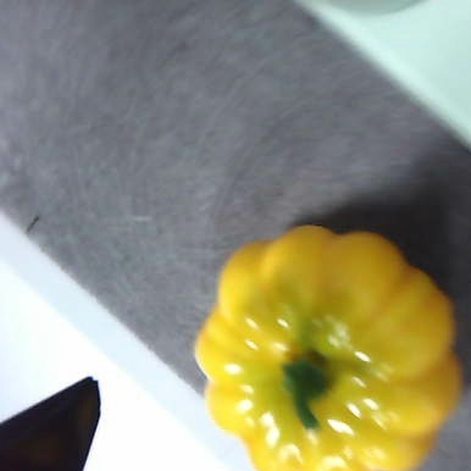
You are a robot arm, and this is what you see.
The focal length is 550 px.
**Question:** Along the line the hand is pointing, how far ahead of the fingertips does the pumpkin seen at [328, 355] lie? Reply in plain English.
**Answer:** Ignoring sideways offset, the pumpkin seen at [328, 355] is ahead of the fingertips along the tool axis by 1.1 inches.

